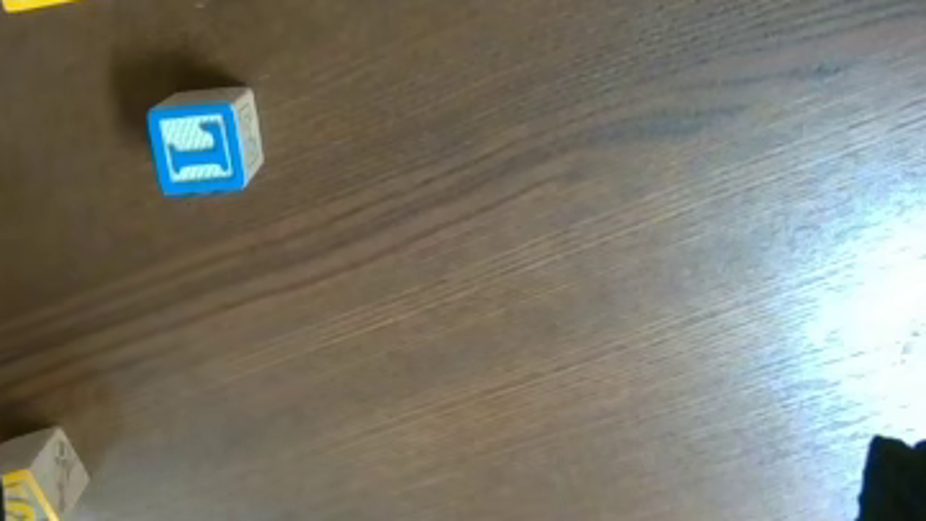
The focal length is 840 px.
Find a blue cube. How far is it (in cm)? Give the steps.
Location: (201, 124)
Edges: (153, 148), (260, 136)
Size in the image = √((260 − 153)² + (148 − 136)²) = 108 px
Real size ≈ 3.7 cm
Distance from the camera = focal length × real size ÷ size in the image = 840 × 3.7 ÷ 108 = 28.8 cm
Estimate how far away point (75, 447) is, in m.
0.360
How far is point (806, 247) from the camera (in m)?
0.312
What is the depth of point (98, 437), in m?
0.357
